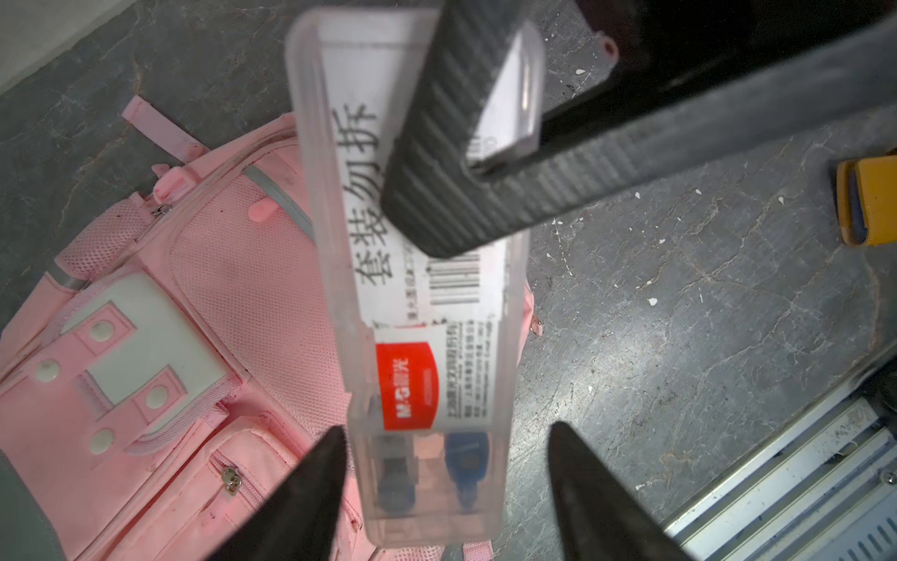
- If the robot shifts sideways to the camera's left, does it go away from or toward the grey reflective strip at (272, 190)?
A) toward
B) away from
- A) toward
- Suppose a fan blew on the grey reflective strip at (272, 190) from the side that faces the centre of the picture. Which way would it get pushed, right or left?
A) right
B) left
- B) left
